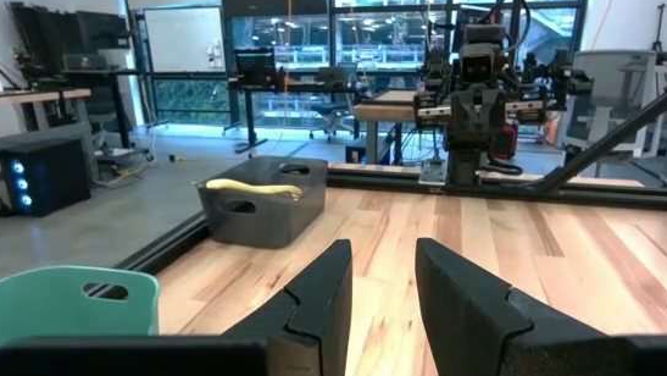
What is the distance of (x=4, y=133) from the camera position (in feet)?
10.590

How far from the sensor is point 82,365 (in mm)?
36

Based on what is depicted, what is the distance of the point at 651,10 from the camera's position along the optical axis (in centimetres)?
346.3

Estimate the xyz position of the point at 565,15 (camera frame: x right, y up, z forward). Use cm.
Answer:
(228.3, 170.0, 378.3)

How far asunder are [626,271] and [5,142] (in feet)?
11.920

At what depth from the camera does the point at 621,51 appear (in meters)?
2.582

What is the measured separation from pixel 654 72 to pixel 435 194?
2.775 m

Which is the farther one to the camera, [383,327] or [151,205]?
[151,205]

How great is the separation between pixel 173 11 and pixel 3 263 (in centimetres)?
351.7

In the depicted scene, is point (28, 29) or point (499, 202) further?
point (28, 29)

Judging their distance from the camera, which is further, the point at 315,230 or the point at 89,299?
the point at 315,230

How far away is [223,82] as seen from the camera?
474.0cm

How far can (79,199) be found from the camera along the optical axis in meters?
3.158

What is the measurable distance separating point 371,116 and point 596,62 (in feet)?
5.959

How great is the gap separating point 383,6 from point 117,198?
10.284 feet

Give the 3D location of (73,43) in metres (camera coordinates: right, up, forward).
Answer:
(-2.290, 1.276, 3.530)

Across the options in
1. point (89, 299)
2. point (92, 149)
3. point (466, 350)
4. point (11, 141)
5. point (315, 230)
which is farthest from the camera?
point (92, 149)

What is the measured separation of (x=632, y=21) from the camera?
3.531 metres

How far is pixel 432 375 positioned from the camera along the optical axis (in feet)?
1.045

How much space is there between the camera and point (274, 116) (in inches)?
175.97

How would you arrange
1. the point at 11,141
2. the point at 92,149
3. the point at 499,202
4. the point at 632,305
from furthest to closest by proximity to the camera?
the point at 92,149
the point at 11,141
the point at 499,202
the point at 632,305

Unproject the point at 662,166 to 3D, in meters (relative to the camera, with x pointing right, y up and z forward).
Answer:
(2.553, 0.166, 2.948)

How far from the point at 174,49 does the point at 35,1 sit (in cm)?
138.7
